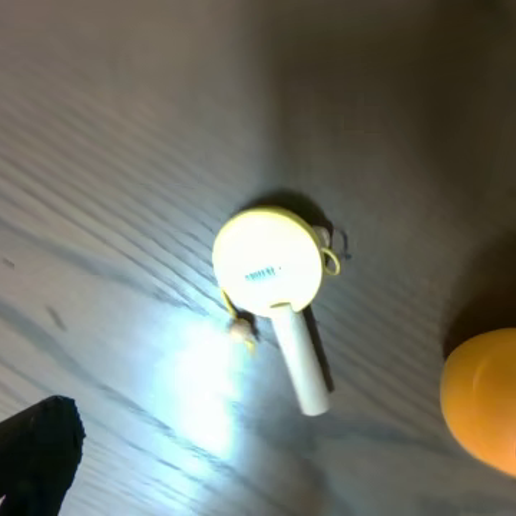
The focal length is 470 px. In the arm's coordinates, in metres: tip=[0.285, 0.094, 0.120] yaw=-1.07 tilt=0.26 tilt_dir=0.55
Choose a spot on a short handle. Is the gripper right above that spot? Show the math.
Short handle: pixel (291, 328)
Where the gripper would land: (294, 284)
Gap right in the image ≈ -0.002 m
Gap up in the image ≈ -0.022 m
Image right, in the arm's axes = (cos(yaw), sin(yaw)) = (cos(-1.07), sin(-1.07)) = (0.480, -0.877)
Image up, in the arm's axes = (-sin(yaw), cos(yaw)) = (0.877, 0.480)
Move = gap right * image right + gap up * image up = -0.002 * (0.480, -0.877) + (-0.022) * (0.877, 0.480) = (-0.020, -0.009) m
Goal = tip + move = (0.285, 0.094) + (-0.020, -0.009) = (0.265, 0.085) m
Distance to move = sqrt((-0.020)^2 + (-0.009)^2) = 0.022 m
Lined up (within 0.02 m)? 0.022 >= 0.02, so no
